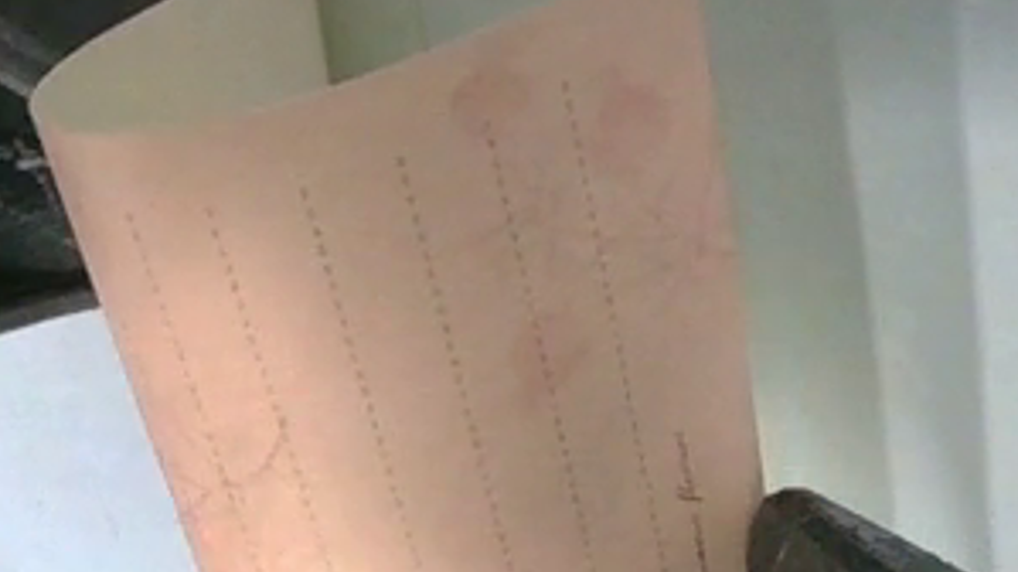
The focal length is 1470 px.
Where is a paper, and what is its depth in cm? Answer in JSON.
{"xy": [413, 263], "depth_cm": 13.0}
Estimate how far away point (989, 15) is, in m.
0.149
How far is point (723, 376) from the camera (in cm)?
14.0
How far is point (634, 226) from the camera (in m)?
0.133
